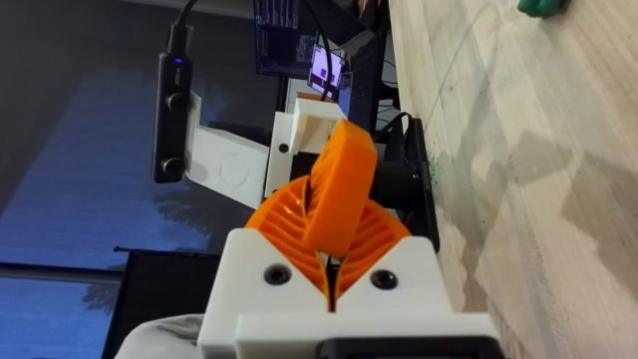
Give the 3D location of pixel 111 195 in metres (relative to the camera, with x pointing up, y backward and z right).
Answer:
(-0.133, -2.225, -1.295)

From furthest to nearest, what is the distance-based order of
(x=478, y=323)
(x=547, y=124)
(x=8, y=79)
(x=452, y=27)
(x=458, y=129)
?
(x=8, y=79)
(x=452, y=27)
(x=458, y=129)
(x=547, y=124)
(x=478, y=323)

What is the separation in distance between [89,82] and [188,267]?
5.373 feet

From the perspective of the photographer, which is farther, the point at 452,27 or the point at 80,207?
the point at 80,207

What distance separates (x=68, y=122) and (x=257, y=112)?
1.216 m

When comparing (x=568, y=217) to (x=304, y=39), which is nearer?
(x=568, y=217)

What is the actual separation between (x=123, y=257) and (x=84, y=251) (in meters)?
0.218

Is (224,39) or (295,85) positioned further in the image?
(224,39)

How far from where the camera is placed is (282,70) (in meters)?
2.075

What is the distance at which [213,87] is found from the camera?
2657mm

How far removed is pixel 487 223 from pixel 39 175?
2.643 metres

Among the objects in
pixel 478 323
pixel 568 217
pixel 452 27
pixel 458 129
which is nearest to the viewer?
pixel 478 323

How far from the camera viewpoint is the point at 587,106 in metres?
0.229

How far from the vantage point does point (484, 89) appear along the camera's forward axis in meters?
0.353

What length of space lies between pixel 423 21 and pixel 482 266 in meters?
0.385

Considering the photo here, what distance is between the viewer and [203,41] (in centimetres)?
280.0

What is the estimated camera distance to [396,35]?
686mm

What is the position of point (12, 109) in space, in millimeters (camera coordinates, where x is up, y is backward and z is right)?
(415, -2319, -1981)

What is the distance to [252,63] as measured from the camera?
2.804 m

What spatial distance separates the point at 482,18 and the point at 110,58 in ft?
9.400

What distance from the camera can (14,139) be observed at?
225.3 centimetres

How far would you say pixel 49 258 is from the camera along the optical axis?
2.037 meters

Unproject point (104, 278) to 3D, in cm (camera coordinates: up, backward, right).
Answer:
(-58.9, -204.7, -123.2)
